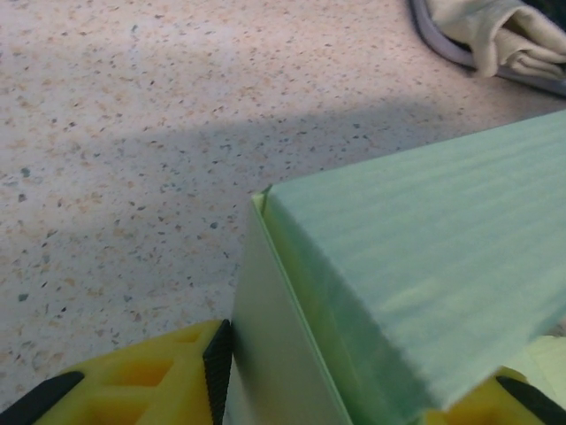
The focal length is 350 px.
<question>Which side should I shove the beige glove at (508,33) from, left or right, so it slides out of the frame across the closer side edge?</question>
<answer>Left.</answer>
<question>Does the beige glove at (508,33) fall inside the left half of the frame?</question>
<answer>No.</answer>
